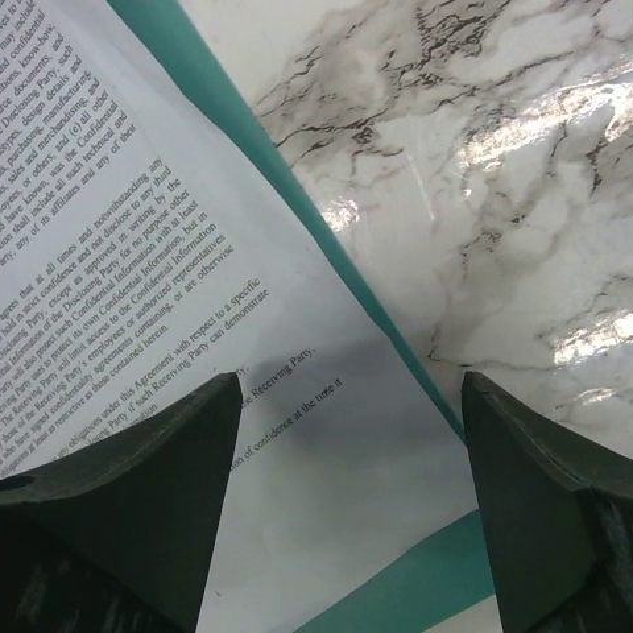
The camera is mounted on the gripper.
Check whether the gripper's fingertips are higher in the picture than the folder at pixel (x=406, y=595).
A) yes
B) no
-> A
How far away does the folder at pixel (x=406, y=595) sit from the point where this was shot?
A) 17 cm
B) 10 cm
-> A
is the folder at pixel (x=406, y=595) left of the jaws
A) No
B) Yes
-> A
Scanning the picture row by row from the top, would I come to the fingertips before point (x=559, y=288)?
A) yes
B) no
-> B
